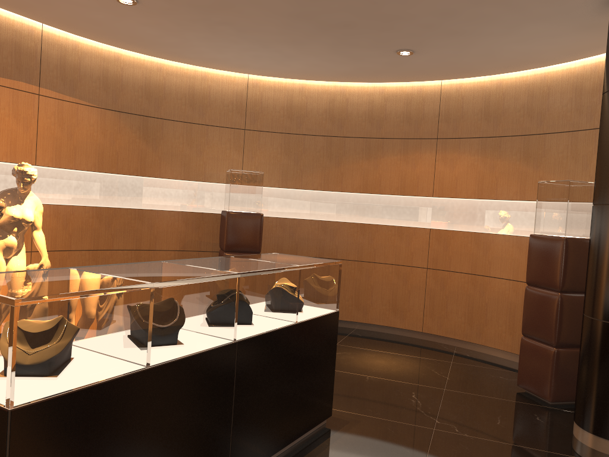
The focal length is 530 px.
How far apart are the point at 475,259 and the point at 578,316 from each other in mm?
1841

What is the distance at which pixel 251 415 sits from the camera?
3.03 meters

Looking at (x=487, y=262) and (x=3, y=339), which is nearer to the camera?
(x=3, y=339)

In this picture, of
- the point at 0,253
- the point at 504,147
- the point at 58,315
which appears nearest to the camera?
the point at 58,315

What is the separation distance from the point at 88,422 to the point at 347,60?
4.98 meters

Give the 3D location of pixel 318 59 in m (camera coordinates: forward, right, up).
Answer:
(6.07, 0.16, 1.94)

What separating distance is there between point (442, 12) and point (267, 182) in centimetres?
345

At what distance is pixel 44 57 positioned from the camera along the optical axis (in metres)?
5.59

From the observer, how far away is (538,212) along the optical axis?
16.3 feet

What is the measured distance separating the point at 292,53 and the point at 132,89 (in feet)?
6.69

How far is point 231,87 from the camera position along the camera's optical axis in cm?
701

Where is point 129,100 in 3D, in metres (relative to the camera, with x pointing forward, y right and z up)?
(6.39, -2.11, 1.55)

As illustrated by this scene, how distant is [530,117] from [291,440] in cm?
450

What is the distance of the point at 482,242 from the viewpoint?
20.9ft

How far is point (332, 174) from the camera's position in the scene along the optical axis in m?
7.19

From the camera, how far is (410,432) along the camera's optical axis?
153 inches

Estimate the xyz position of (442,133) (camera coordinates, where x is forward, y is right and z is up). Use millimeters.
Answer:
(6690, 1754, 1203)

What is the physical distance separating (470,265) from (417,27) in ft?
9.83

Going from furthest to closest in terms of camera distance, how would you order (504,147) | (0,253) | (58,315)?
(504,147) > (0,253) > (58,315)

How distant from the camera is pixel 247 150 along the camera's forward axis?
23.4 feet

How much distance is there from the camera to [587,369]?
3.90 metres

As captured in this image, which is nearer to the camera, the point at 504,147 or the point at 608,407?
the point at 608,407
